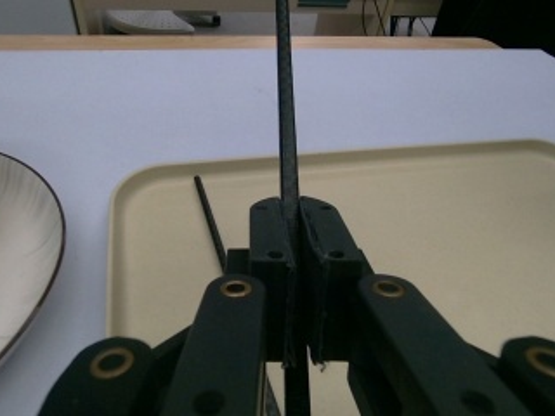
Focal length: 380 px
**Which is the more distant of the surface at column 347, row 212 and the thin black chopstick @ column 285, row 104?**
The surface at column 347, row 212 is more distant.

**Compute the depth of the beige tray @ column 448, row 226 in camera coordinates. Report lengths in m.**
That's 0.263 meters.

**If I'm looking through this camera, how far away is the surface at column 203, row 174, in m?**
0.260 meters, roughly.

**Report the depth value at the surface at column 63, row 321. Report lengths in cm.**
Around 17.4 centimeters.

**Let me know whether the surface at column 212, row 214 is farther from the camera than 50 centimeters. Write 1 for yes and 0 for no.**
0

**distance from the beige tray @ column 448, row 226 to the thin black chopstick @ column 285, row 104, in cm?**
They're about 18.3 centimeters apart.

